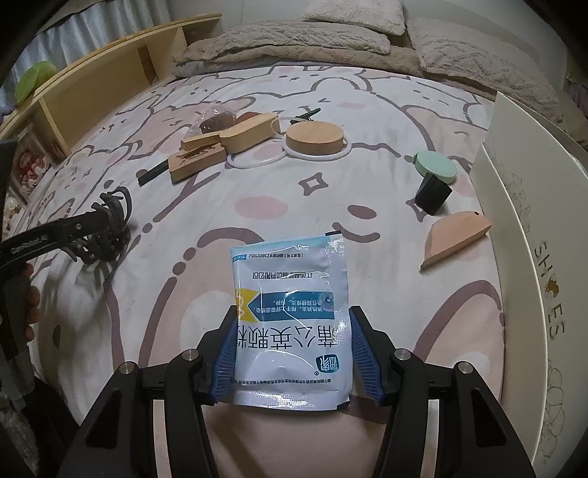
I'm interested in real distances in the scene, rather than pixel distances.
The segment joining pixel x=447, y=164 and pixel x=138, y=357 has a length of 33.8 centimeters.
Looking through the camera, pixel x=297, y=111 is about 31.2 centimeters away.
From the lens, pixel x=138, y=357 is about 12.1 centimeters away.
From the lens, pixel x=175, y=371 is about 6.2 centimeters away.
